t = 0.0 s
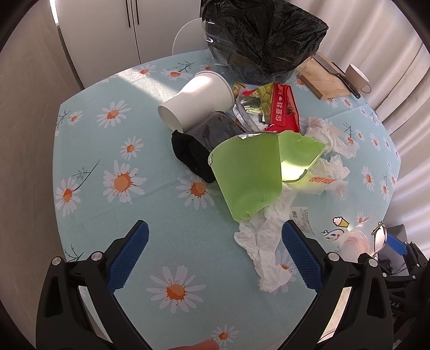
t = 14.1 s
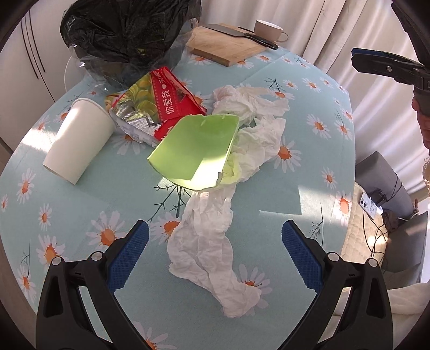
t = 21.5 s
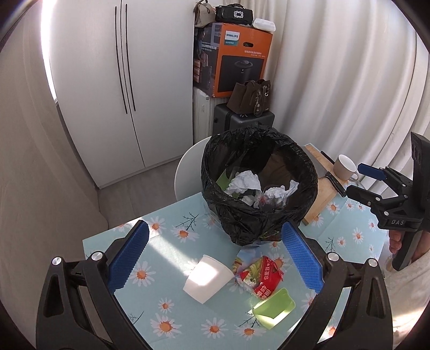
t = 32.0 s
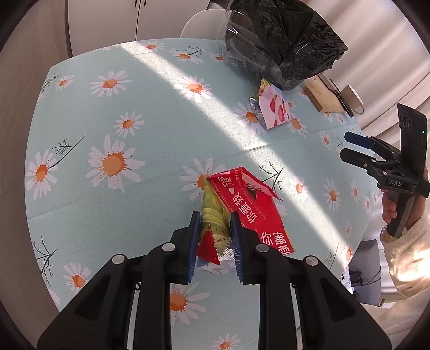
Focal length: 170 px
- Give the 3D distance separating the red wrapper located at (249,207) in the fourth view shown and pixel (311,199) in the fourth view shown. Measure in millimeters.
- approx. 163mm
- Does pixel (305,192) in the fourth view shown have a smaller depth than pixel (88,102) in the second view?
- nope
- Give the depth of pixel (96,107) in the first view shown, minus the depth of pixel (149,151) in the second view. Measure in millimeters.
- 52mm
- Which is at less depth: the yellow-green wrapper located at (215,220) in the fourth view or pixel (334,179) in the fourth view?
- the yellow-green wrapper located at (215,220) in the fourth view
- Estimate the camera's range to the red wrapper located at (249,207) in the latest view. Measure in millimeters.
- approx. 125mm
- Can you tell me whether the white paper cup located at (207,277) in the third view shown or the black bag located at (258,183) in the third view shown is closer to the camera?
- the white paper cup
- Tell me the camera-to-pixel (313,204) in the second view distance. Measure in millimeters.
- approx. 193mm
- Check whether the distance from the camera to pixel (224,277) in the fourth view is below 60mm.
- nope
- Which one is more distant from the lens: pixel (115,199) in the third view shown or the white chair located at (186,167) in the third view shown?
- pixel (115,199) in the third view shown
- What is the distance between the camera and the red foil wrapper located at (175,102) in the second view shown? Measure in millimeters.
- approx. 191mm
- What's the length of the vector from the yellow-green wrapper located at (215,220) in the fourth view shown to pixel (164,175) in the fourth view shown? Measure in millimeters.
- approx. 85mm
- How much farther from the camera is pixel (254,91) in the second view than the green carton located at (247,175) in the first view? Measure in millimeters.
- 56mm
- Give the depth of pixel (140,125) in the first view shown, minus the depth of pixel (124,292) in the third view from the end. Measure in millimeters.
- 117mm
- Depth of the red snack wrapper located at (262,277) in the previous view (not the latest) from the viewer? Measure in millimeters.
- approx. 302mm
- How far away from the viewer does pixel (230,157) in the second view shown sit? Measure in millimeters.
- approx. 170mm
